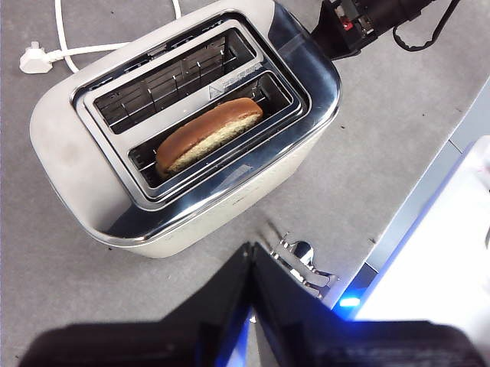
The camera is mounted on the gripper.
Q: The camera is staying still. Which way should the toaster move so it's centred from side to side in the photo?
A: Right.
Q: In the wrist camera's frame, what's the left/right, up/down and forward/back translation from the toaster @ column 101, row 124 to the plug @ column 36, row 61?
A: Left by 6.5 inches, then up by 4.5 inches, then forward by 7.3 inches.
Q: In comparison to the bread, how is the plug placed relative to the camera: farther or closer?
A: Farther.
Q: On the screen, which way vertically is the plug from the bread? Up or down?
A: Up.
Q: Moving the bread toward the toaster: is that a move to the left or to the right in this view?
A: Left.
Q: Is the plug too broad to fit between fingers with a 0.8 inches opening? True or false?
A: True.
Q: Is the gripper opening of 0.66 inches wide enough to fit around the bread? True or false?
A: False.
